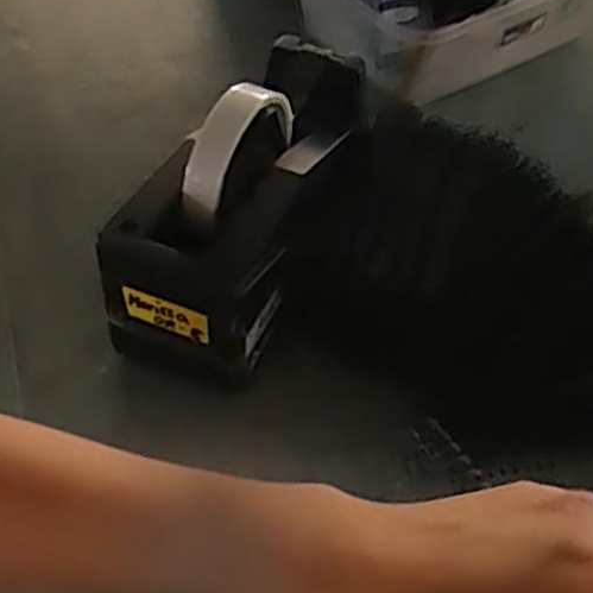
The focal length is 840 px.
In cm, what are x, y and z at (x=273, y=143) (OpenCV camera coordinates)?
(-1.2, -7.9, 43.4)

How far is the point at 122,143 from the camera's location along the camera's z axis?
1.957 feet

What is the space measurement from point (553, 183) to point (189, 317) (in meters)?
0.252

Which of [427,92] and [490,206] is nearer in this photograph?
[490,206]

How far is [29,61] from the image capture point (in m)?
0.632

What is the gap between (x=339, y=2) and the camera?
60.3 cm

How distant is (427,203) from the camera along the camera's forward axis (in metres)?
0.461

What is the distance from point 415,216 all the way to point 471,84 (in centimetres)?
22.6

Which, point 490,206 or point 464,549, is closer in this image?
point 464,549

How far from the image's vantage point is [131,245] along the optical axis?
390 millimetres

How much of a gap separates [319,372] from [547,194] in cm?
18.1

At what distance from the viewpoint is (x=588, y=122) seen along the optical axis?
1.998ft

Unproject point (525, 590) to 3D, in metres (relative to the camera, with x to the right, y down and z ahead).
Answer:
(0.055, 0.071, 0.208)

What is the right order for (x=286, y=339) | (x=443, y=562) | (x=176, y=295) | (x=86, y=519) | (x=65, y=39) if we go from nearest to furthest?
(x=443, y=562), (x=86, y=519), (x=176, y=295), (x=286, y=339), (x=65, y=39)

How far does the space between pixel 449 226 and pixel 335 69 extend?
12.4cm

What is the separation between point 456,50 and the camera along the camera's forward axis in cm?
58.6

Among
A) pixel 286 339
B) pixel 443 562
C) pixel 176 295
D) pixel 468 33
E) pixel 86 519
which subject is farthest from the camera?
pixel 468 33

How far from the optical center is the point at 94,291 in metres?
0.450

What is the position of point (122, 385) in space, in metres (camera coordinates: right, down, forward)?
(-0.093, 0.048, 0.454)

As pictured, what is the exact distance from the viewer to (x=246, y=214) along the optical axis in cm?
40.7

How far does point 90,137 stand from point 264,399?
0.257 meters

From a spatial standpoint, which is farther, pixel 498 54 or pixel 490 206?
pixel 498 54
